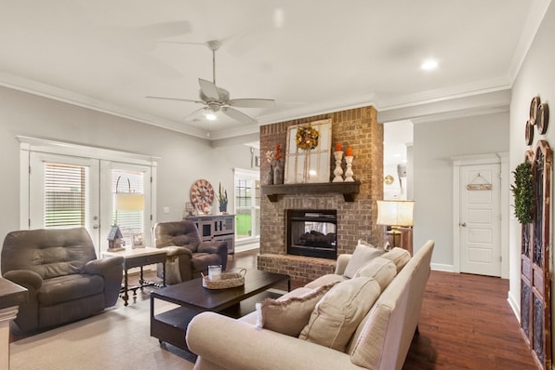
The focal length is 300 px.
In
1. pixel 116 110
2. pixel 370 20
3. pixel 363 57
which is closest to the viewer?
pixel 370 20

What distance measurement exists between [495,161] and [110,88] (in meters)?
6.06

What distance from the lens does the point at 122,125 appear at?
5.03 m

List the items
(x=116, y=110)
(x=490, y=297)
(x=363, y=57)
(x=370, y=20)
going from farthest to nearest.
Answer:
(x=116, y=110) > (x=490, y=297) > (x=363, y=57) > (x=370, y=20)

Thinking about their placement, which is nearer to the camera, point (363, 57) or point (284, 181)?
point (363, 57)

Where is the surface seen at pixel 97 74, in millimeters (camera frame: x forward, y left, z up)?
(3679, 2212, 1349)

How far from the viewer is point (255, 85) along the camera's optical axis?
4.03 metres

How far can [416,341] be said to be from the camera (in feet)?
8.99

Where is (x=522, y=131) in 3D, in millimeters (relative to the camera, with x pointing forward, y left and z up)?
(3113, -2474, 538)

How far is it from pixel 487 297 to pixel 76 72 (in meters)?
5.89

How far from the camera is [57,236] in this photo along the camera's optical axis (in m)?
3.41

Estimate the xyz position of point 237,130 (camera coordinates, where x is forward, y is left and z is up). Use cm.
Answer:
(624, 83, 112)

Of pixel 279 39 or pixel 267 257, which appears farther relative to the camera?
pixel 267 257

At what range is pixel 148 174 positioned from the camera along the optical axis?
213 inches

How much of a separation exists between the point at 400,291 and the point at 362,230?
126 inches

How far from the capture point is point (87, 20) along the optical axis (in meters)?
2.60

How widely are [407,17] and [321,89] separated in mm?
1736

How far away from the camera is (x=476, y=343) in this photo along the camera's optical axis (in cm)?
271

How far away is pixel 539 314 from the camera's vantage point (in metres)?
2.36

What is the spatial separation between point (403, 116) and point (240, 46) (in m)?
2.70

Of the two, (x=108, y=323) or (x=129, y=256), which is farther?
(x=129, y=256)

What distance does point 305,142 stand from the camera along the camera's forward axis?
4906mm

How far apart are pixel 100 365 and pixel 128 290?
1753mm
